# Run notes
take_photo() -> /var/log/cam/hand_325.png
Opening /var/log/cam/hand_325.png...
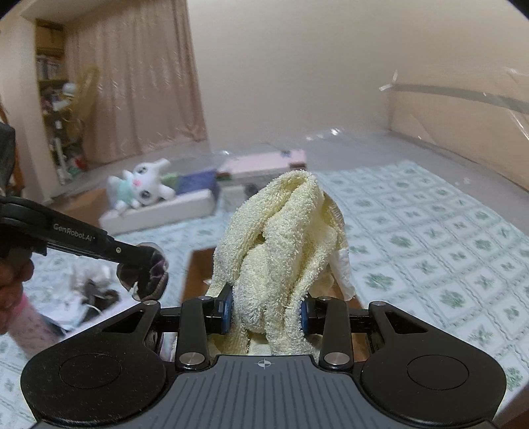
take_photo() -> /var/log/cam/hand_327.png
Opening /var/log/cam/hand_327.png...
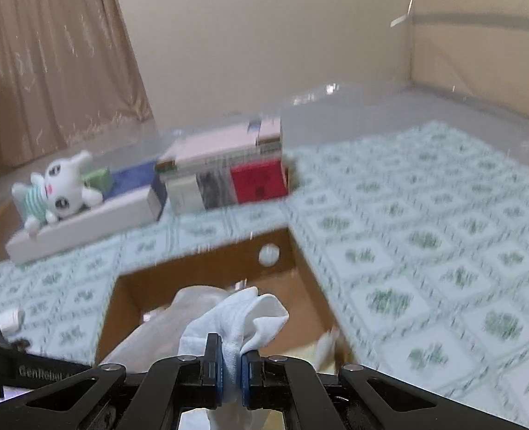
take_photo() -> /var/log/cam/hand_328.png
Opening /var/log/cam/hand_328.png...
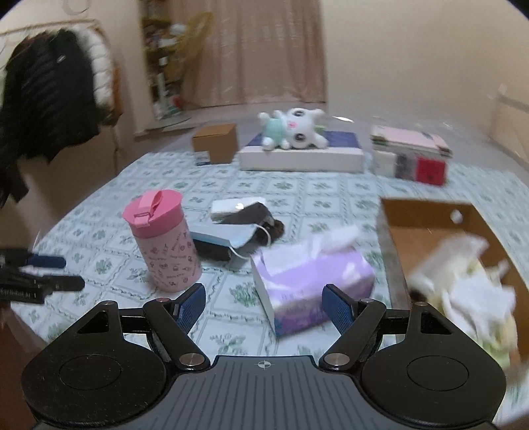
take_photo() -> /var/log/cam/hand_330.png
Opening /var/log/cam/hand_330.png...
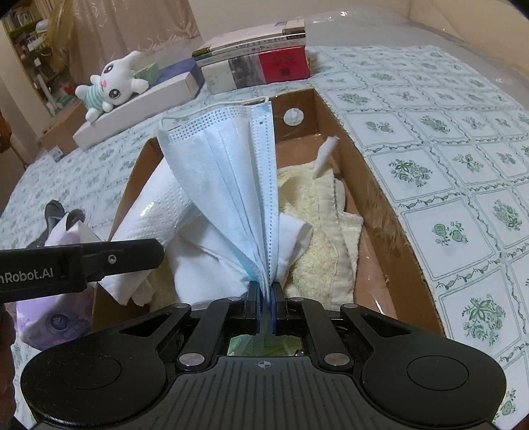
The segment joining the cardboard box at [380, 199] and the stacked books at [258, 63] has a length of 0.42m.
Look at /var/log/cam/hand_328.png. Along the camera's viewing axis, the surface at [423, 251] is 0.37m out.
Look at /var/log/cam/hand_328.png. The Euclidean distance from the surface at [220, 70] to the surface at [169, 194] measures 2.21m.
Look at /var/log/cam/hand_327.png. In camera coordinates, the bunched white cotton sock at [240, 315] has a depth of 0.12m.
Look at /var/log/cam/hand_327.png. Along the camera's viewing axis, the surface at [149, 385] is 0.07m out.
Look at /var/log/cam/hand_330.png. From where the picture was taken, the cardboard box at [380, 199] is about 0.15m away.
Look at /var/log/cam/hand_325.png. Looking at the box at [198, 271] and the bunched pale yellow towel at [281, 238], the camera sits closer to the bunched pale yellow towel.
